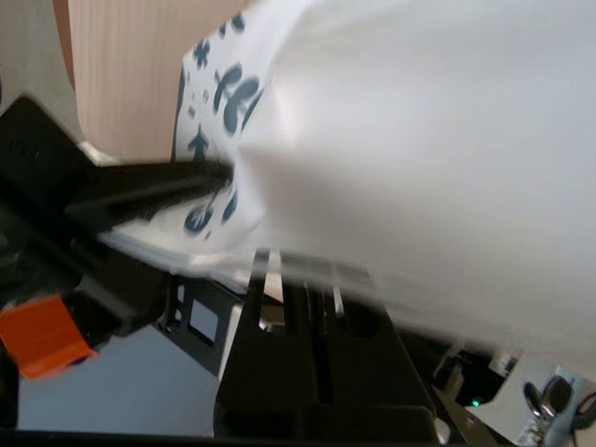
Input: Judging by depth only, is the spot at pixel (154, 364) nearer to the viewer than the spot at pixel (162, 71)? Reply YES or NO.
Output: NO
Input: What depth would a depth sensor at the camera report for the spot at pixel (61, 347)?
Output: 17.0 inches
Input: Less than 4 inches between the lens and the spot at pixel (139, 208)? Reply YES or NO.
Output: NO
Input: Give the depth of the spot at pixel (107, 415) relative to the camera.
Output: 39.1 inches
